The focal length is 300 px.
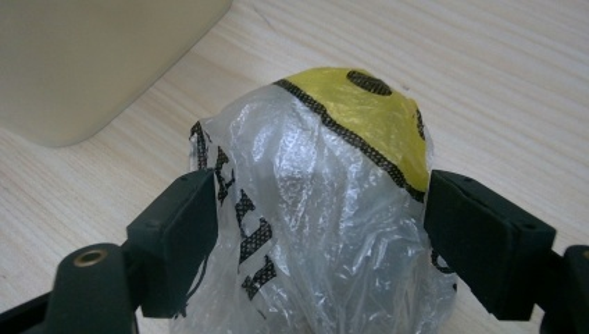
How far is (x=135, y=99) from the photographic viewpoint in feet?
0.506

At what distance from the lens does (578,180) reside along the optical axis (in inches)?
5.52

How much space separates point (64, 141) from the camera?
0.139 m

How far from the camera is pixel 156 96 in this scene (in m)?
0.156

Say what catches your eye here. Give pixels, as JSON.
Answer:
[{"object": "crumpled clear plastic bag", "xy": [327, 160]}]

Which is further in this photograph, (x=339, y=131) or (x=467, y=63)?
(x=467, y=63)

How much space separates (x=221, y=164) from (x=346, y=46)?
0.372ft

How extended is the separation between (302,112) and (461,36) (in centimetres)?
13.7

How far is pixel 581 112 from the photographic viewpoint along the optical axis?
0.507 feet

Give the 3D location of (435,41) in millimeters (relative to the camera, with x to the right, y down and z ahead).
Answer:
(81, -72, 172)

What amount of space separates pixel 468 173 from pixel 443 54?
71 millimetres

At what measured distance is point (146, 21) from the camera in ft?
0.433

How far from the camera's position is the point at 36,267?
12.3cm

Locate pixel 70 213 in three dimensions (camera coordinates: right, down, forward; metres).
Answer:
(-0.099, 0.021, 0.132)

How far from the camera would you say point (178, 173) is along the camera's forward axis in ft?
0.458

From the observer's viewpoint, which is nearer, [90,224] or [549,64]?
[90,224]

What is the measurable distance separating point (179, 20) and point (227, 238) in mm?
116

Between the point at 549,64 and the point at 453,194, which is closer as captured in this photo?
the point at 453,194
